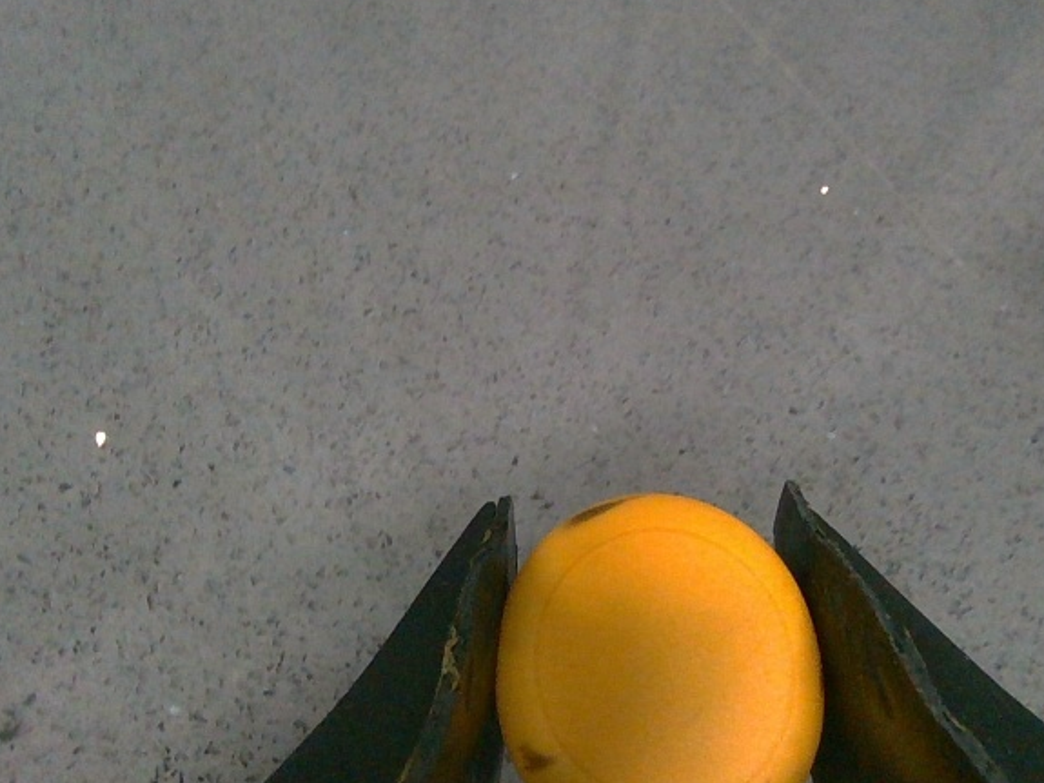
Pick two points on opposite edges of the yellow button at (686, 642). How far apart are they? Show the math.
Real span ≈ 3.5 cm
Edges: (502, 642), (816, 642)
Apparent span = 816 − 502 = 314 px
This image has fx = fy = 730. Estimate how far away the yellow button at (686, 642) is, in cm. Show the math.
Depth = focal length × real span / apparent span = 730 × 3.5 / 314 = 8.1 cm
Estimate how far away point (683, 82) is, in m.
0.35
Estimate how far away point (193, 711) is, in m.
0.18
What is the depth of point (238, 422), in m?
0.23
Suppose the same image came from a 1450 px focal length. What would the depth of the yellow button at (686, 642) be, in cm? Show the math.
Depth = focal length × real span / apparent span = 1450 × 3.5 / 314 = 16.2 cm
